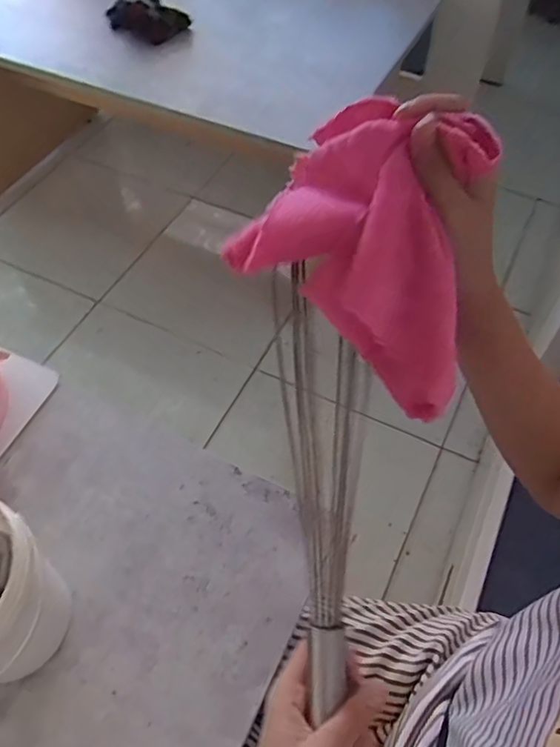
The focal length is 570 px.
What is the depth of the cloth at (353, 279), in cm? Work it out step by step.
Edges: (491, 127), (332, 325)
Actual span ≈ 15.2 cm
Apparent span = √((491 - 332)² + (325 - 127)²) = 254 px
Distance = focal length · actual span / apparent span = 570 · 15.2 / 254 = 34.1 cm
